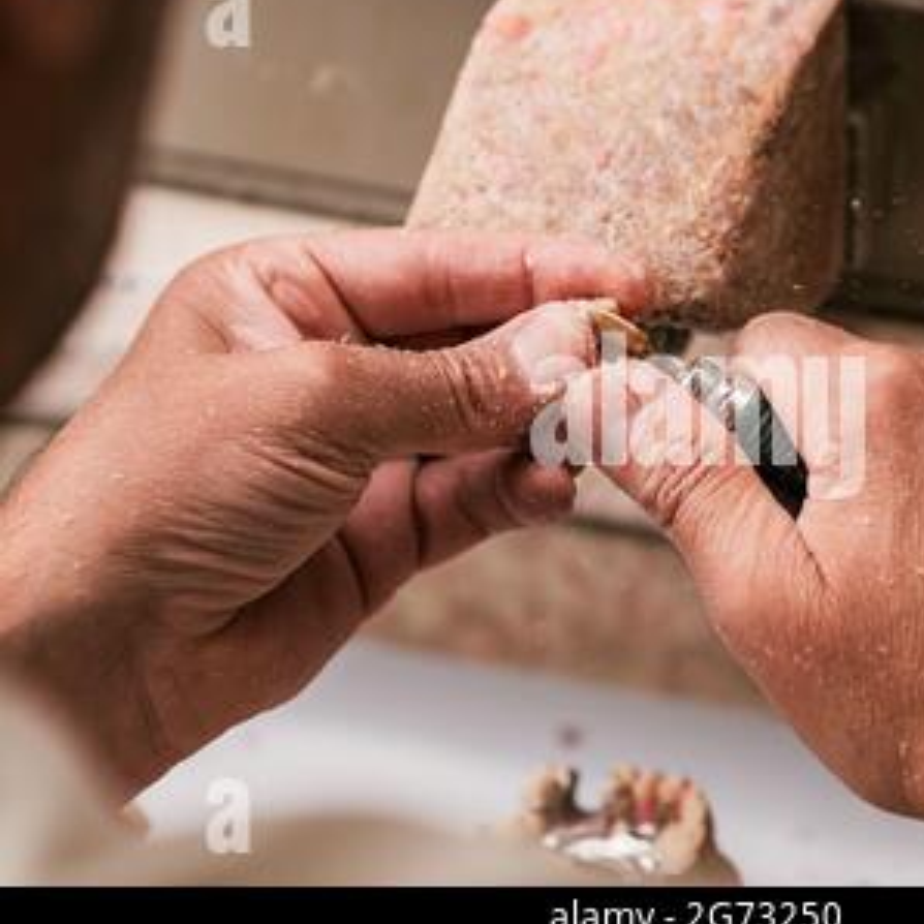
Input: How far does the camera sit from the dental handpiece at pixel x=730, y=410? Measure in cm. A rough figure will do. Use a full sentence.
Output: By my estimate, the dental handpiece at pixel x=730, y=410 is 65 centimetres from the camera.
